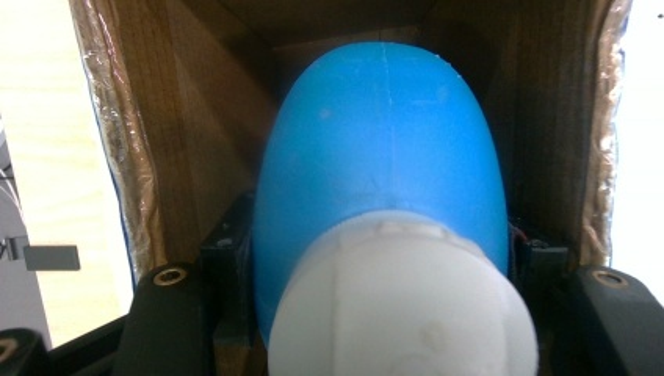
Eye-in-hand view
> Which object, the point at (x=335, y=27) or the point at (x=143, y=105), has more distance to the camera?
point at (x=335, y=27)
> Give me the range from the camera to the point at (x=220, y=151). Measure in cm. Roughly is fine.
9
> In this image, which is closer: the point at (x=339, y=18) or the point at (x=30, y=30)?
point at (x=339, y=18)
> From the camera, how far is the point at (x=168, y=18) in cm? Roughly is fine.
9
